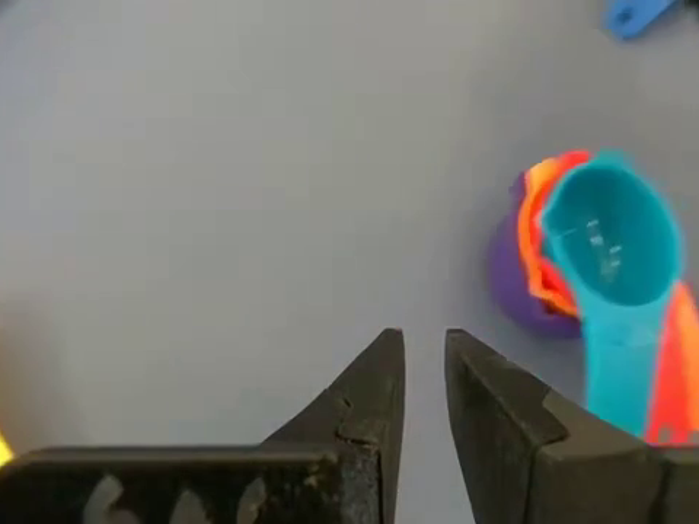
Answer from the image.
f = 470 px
**Question:** How far away from the viewer does the point at (x=294, y=112) sit?
**Answer:** roughly 28.2 cm

**Question:** Determine whether the point at (x=26, y=157) or the point at (x=570, y=236) is closer to the camera.
**Answer:** the point at (x=570, y=236)

**Question:** Estimate the camera's range to the point at (x=418, y=194).
**Answer:** roughly 27.5 cm

**Question:** How much distance lies between the point at (x=418, y=194) and the point at (x=245, y=42), point to point?
**Answer:** roughly 14.2 cm

**Question:** Give the depth of the point at (x=150, y=54) relative to the camera.
**Answer:** roughly 28.5 cm

